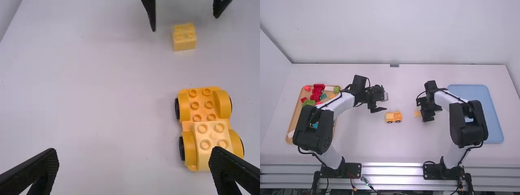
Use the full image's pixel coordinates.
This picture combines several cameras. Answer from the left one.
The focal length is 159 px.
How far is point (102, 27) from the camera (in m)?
0.30
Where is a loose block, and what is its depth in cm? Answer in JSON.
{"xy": [185, 37], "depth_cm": 23.5}
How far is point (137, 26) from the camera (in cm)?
28.6
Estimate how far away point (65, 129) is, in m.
0.23
